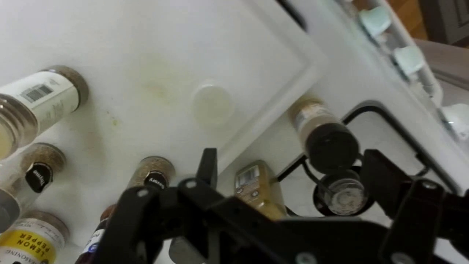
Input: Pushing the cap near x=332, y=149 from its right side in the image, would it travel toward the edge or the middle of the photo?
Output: The middle.
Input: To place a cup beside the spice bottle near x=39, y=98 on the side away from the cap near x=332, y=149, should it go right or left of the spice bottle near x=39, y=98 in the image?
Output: Left.
